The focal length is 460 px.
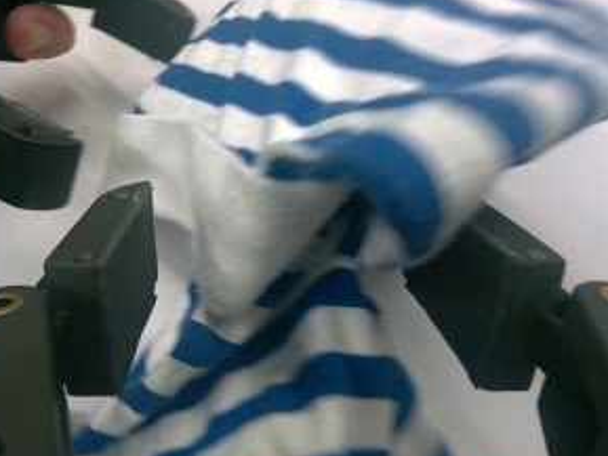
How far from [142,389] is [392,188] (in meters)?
0.08

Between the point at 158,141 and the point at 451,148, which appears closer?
the point at 451,148

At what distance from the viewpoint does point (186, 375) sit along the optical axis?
0.375 feet

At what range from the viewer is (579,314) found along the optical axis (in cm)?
7.1

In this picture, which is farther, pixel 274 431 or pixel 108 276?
pixel 274 431

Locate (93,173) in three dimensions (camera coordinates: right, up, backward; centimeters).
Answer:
(-8.7, 2.3, -18.1)

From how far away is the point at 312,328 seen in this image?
0.368 feet

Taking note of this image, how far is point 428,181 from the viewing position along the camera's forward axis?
7.7 cm

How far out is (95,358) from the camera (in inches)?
2.79

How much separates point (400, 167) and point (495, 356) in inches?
1.42

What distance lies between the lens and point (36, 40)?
153 mm

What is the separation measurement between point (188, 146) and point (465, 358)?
0.267ft

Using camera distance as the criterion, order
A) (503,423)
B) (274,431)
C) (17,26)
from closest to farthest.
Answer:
1. (274,431)
2. (503,423)
3. (17,26)

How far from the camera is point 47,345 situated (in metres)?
0.06

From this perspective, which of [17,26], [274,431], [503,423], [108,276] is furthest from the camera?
[17,26]

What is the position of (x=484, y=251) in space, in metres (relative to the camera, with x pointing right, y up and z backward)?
(0.031, -0.004, -0.083)

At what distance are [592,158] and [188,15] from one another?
155 mm

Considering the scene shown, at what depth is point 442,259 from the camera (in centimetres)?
9.4

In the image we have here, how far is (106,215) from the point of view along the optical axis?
82 millimetres

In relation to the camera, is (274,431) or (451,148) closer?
(451,148)

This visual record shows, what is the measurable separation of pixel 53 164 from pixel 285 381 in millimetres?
75

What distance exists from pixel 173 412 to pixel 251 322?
0.099ft

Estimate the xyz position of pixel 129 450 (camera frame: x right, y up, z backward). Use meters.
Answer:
(-0.049, -0.063, -0.123)
